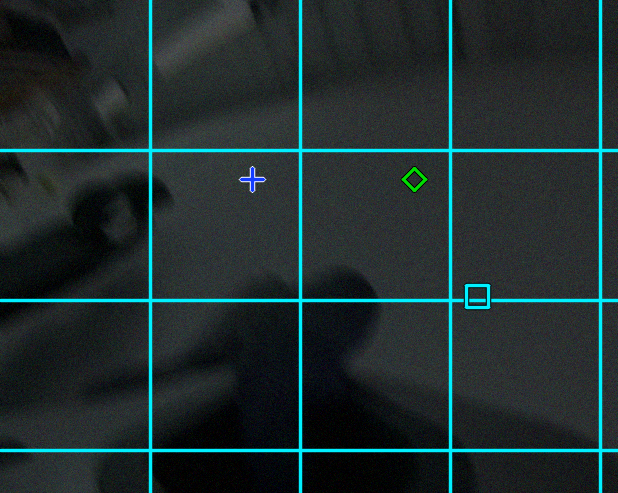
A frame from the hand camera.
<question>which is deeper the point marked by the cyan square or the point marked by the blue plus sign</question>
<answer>The point marked by the blue plus sign is deeper.</answer>
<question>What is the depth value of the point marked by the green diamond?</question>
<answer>Around 45.5 cm.</answer>
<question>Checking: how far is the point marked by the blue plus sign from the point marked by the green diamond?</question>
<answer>Best guess: 39.0 cm.</answer>
